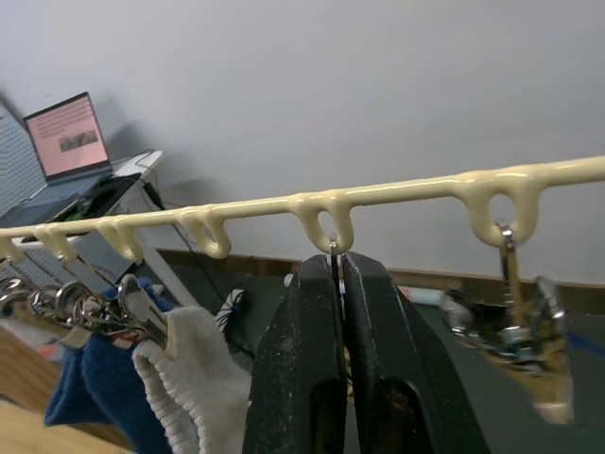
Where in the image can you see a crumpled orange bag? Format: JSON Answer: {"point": null}
what is distance of the small metal clip at pixel (x=332, y=248) to the camera
In mm, please. Format: JSON Answer: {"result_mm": 102}
